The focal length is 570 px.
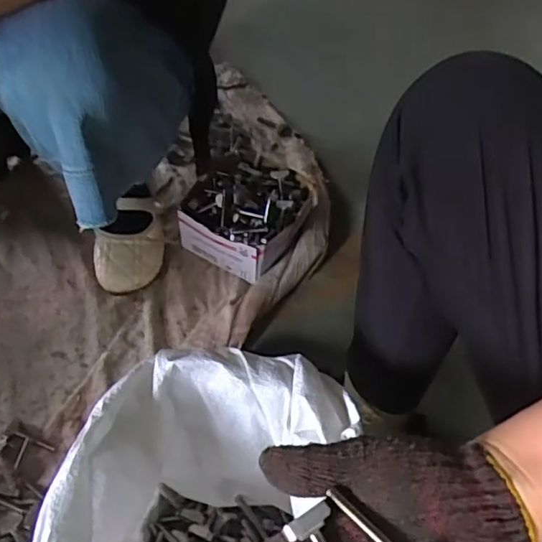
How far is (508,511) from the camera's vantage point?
0.272 m

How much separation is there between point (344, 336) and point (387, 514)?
1.509ft

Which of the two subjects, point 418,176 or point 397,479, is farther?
point 418,176

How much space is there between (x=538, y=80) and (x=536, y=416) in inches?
8.83

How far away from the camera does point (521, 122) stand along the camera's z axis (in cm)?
37.7

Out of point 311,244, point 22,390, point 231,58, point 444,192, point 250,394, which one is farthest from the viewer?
point 231,58

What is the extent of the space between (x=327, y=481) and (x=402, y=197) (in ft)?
0.674

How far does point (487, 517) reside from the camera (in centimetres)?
26.9

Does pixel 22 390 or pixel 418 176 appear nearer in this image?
pixel 418 176

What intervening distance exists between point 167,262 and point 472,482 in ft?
1.947

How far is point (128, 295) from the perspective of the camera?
757 mm

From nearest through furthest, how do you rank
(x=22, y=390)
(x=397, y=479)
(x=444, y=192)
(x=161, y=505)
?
1. (x=397, y=479)
2. (x=444, y=192)
3. (x=161, y=505)
4. (x=22, y=390)

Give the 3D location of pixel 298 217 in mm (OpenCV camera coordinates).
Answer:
(38, -72, 767)

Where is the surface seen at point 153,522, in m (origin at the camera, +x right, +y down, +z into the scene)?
(-0.117, 0.250, 0.568)

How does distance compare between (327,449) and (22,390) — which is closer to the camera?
(327,449)

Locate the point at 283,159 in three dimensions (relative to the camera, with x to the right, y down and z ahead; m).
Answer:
(0.021, -0.183, 0.936)

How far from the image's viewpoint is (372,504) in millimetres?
283

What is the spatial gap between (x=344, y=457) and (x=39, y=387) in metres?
0.502

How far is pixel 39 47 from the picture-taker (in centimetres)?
39.4

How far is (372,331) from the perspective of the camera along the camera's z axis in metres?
0.482

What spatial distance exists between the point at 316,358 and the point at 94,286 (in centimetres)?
31.1

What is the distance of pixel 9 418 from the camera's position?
2.163 feet

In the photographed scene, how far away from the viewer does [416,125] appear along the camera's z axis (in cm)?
37.9
